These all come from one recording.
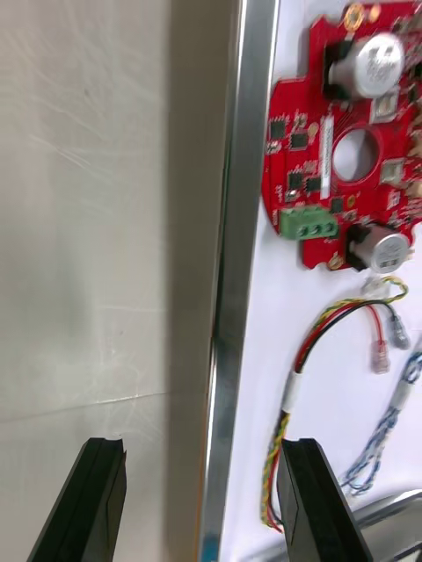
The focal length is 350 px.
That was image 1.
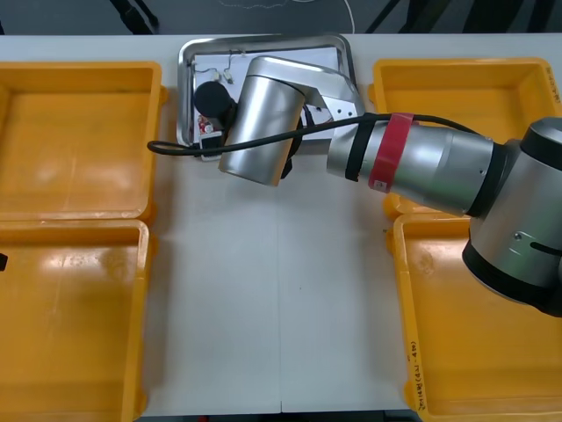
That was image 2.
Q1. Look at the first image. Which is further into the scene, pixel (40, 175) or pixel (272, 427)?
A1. pixel (272, 427)

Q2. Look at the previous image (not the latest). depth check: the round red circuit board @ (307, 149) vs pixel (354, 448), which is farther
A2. pixel (354, 448)

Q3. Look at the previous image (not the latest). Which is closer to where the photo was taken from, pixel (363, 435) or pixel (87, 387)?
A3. pixel (87, 387)

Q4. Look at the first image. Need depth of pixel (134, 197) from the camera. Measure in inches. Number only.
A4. 4.5

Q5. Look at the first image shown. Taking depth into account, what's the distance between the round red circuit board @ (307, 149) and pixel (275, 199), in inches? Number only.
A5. 0.8

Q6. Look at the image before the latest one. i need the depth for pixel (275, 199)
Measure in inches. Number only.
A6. 5.0

